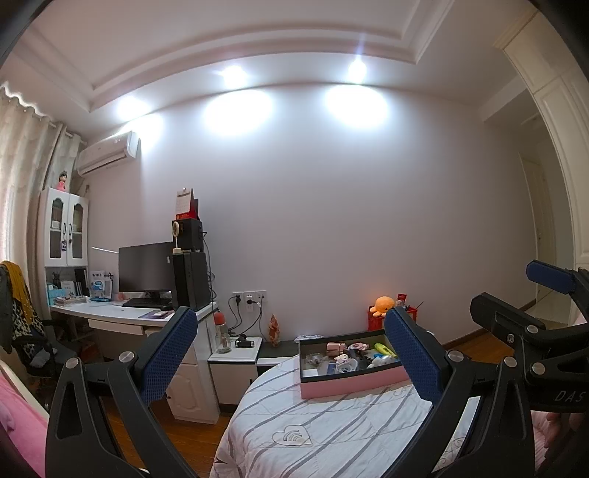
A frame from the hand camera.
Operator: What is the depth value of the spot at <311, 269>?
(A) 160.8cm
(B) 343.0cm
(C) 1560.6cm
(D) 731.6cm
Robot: A
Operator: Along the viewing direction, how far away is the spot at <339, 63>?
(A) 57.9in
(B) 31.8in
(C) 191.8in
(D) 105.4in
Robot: A
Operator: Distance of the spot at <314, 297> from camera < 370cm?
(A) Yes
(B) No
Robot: A
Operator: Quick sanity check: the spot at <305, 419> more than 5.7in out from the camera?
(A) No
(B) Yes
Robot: B
